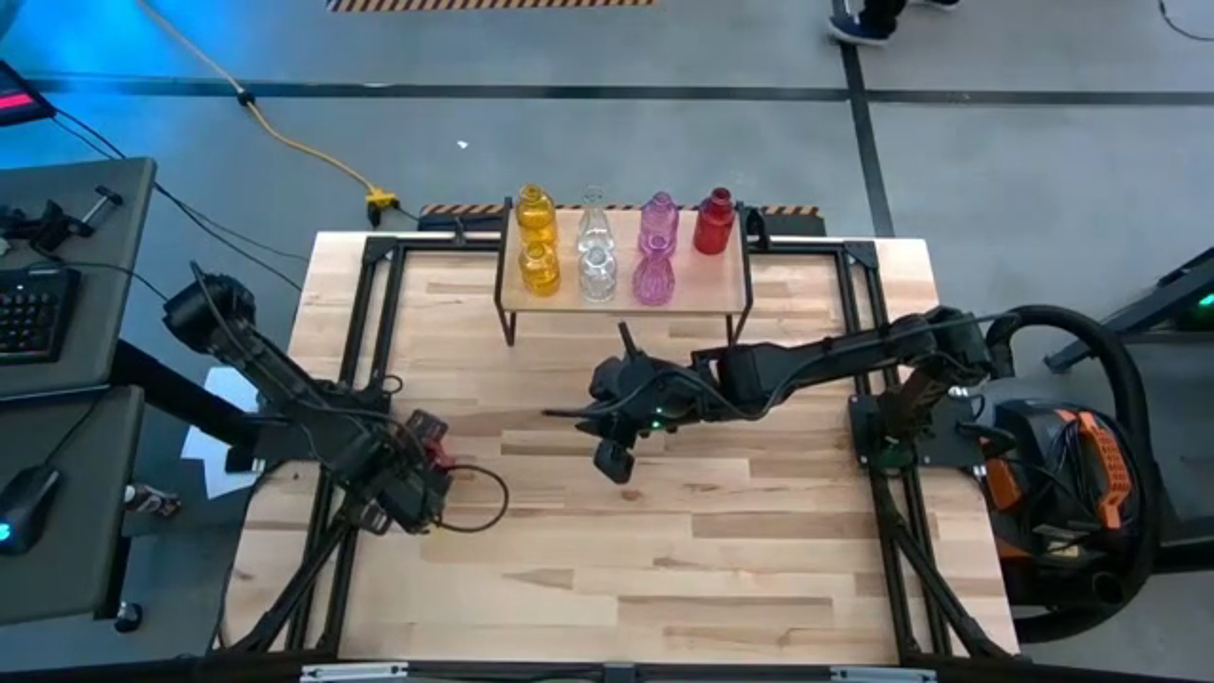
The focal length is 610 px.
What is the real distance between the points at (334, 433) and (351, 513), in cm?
21.1
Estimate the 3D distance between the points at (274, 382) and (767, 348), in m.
0.552
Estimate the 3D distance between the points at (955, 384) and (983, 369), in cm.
3.3
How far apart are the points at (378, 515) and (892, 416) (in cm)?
75.5
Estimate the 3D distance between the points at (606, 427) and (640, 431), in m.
0.043
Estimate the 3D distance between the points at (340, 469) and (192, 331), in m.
0.239
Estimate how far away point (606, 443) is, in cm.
71.9
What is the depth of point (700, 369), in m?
0.675
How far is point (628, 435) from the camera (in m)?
0.753
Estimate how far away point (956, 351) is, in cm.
67.0
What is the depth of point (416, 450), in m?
0.887
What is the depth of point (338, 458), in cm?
68.7
